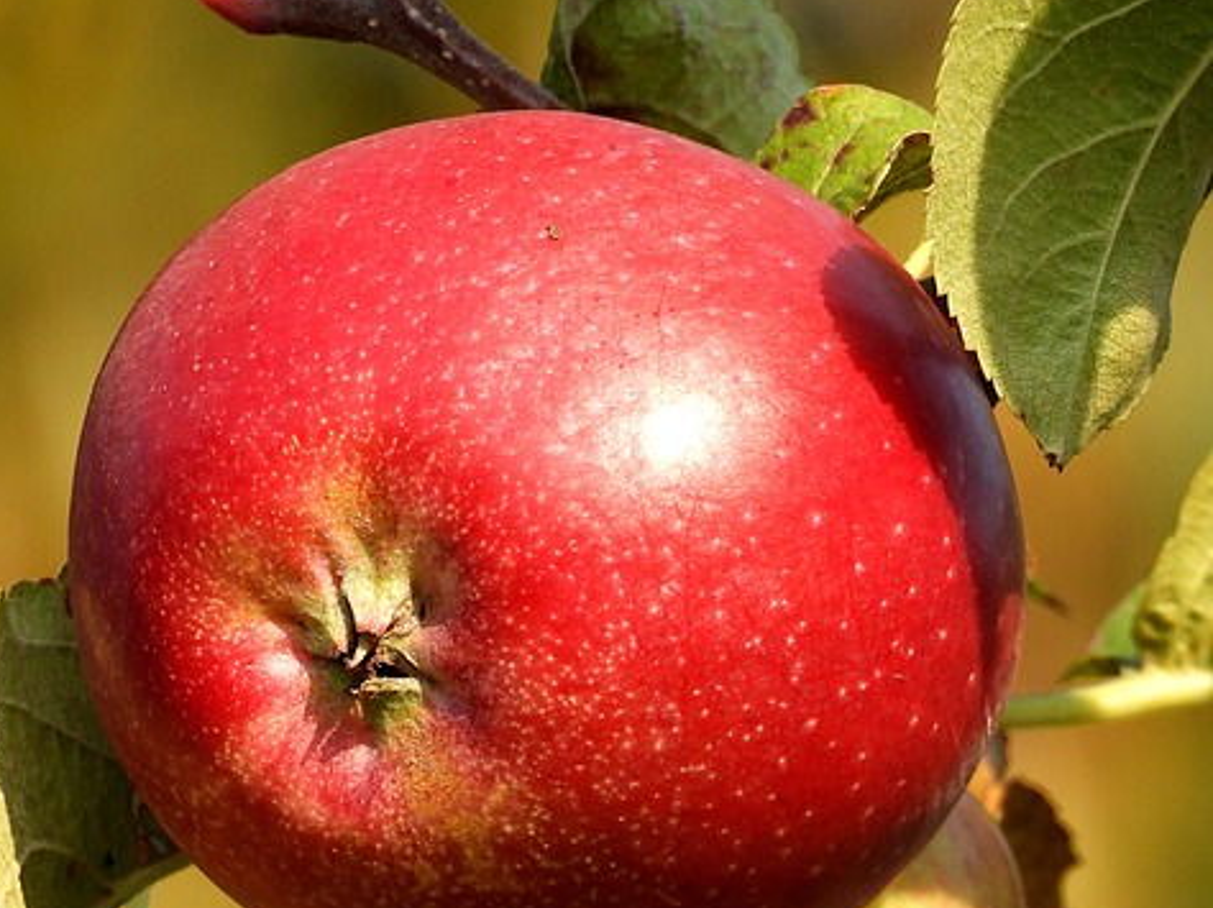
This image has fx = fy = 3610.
* **the ripe apple at (x=546, y=558) depth estimate:** 10.3 inches
* **the green leaf at (x=850, y=147) depth estimate:** 12.2 inches
* **the apple calyx depth estimate:** 10.6 inches
* **the surface at (x=172, y=604) depth estimate:** 10.7 inches
* **the surface at (x=346, y=320) depth estimate:** 10.6 inches
